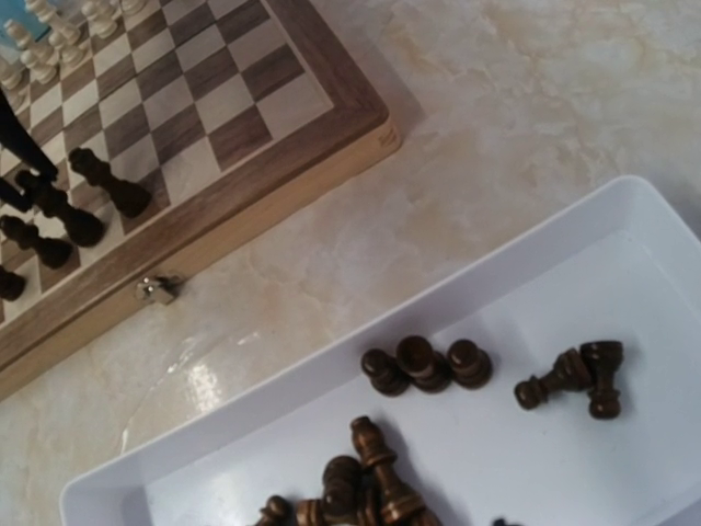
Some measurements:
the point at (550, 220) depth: 0.19 m
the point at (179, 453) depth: 0.22 m
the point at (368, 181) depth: 0.27 m
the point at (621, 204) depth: 0.20 m
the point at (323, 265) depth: 0.26 m
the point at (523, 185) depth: 0.24 m
